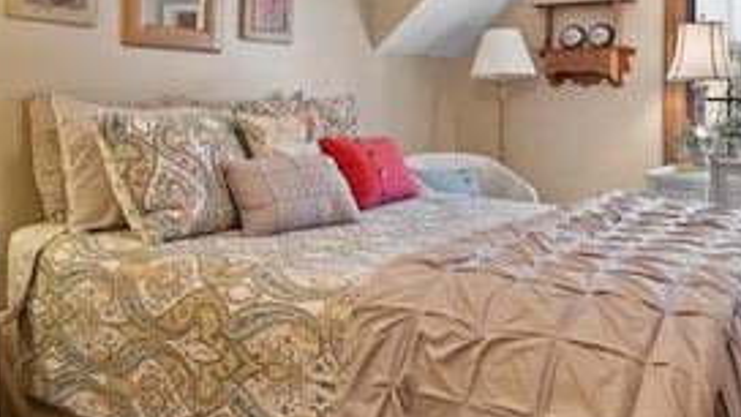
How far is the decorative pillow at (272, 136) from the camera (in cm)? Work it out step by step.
Endpoints: (241, 134), (320, 134)
Actual size ~ 29.5 cm
Apparent size = 320 - 241 = 79 px
Focal length ~ 730 px
Depth = focal length * actual size / apparent size = 730 * 29.5 / 79 = 272.6 cm
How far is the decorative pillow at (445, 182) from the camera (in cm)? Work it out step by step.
Endpoints: (414, 177), (478, 182)
Actual size ~ 33.1 cm
Apparent size = sqrt((478 - 414)**2 + (182 - 177)**2) = 64 px
Depth = focal length * actual size / apparent size = 730 * 33.1 / 64 = 377.5 cm
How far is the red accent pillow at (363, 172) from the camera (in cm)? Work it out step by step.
Endpoints: (319, 140), (417, 194)
Actual size ~ 45.0 cm
Apparent size = sqrt((417 - 319)**2 + (194 - 140)**2) = 112 px
Depth = focal length * actual size / apparent size = 730 * 45.0 / 112 = 293.3 cm
